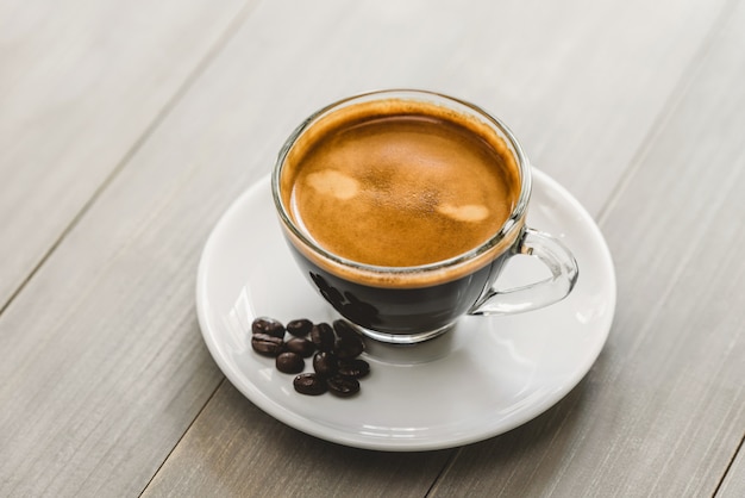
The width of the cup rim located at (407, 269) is 8 centimeters.
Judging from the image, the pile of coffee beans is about 4 centimeters long.
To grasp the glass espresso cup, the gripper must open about 8 centimeters.
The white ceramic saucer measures 13 centimeters across.
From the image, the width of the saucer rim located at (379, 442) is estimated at 12 centimeters.
